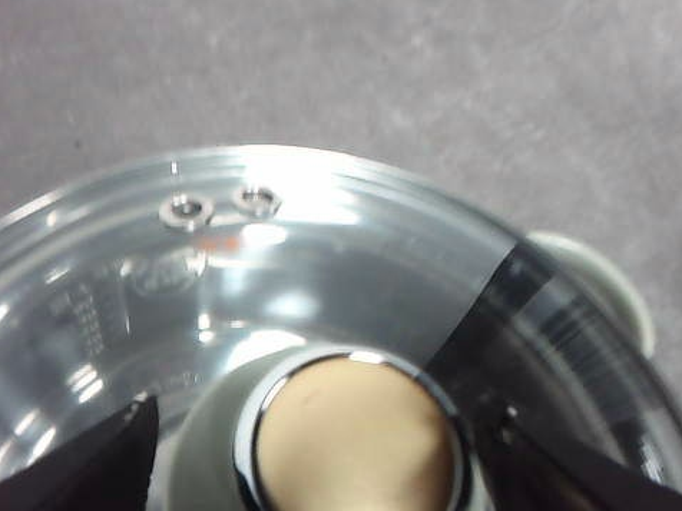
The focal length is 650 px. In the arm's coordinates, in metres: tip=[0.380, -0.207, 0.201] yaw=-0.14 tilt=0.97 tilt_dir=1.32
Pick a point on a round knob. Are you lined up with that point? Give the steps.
Round knob: pixel (351, 475)
Where the gripper would land if lowered straight down: (318, 414)
Offset right in the picture ≈ 0.005 m
Offset up in the picture ≈ -0.014 m
Picture right, in the arm's axes = (cos(yaw), sin(yaw)) = (cos(-0.14), sin(-0.14)) = (0.990, -0.140)
Picture up, in the arm's axes = (-sin(yaw), cos(yaw)) = (0.140, 0.990)
Move = offset right × picture right + offset up × picture up = 0.005 × (0.990, -0.140) + (-0.014) × (0.140, 0.990) = (0.003, -0.015) m
Goal = tip + move = (0.380, -0.207) + (0.003, -0.015) = (0.383, -0.222) m
Distance to move = √(0.003² + (-0.015)²) = 0.015 m
Lined up (within 0.02 m)? 0.015 < 0.02, so yes
